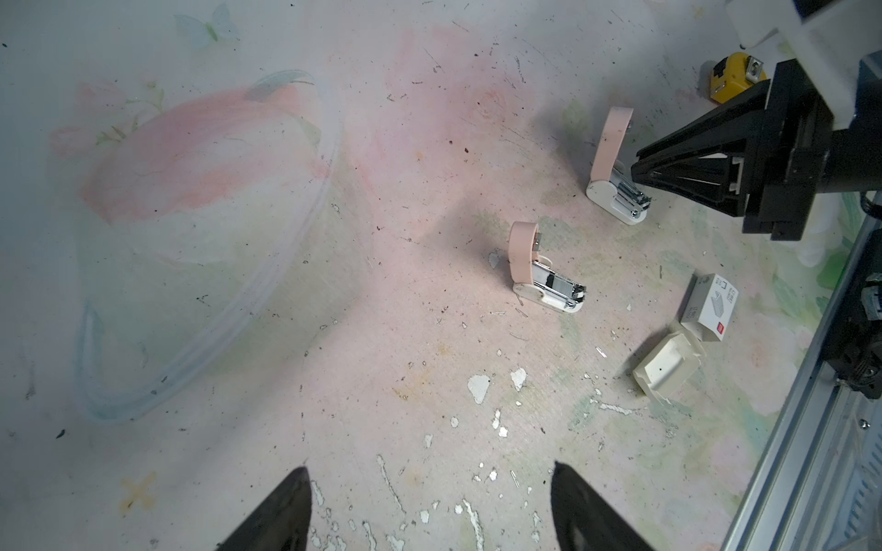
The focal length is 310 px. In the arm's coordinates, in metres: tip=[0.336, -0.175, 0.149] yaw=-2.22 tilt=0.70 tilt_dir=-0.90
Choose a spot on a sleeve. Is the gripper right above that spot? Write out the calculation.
Sleeve: pixel (711, 306)
Spot straight below the gripper: (388, 414)
Error right in the picture ≈ 0.292 m
Error up in the picture ≈ 0.081 m
Picture right, in the arm's axes = (cos(yaw), sin(yaw)) = (cos(-2.22), sin(-2.22)) = (-0.605, -0.797)
Picture up, in the arm's axes = (-sin(yaw), cos(yaw)) = (0.797, -0.605)
Move = error right × picture right + error up × picture up = 0.292 × (-0.605, -0.797) + 0.081 × (0.797, -0.605) = (-0.112, -0.282) m
Goal = tip + move = (0.336, -0.175) + (-0.112, -0.282) = (0.224, -0.457) m
Length of the move = √((-0.112)² + (-0.282)²) = 0.303 m
Lined up (within 0.02 m)? 0.303 ≥ 0.02, so no
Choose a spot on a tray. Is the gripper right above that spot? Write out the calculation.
Tray: pixel (669, 372)
Spot straight below the gripper: (388, 414)
Error right in the picture ≈ 0.251 m
Error up in the picture ≈ 0.025 m
Picture right, in the arm's axes = (cos(yaw), sin(yaw)) = (cos(-2.22), sin(-2.22)) = (-0.605, -0.797)
Picture up, in the arm's axes = (-sin(yaw), cos(yaw)) = (0.797, -0.605)
Move = error right × picture right + error up × picture up = 0.251 × (-0.605, -0.797) + 0.025 × (0.797, -0.605) = (-0.132, -0.215) m
Goal = tip + move = (0.336, -0.175) + (-0.132, -0.215) = (0.204, -0.390) m
Length of the move = √((-0.132)² + (-0.215)²) = 0.252 m
Lined up (within 0.02 m)? 0.252 ≥ 0.02, so no
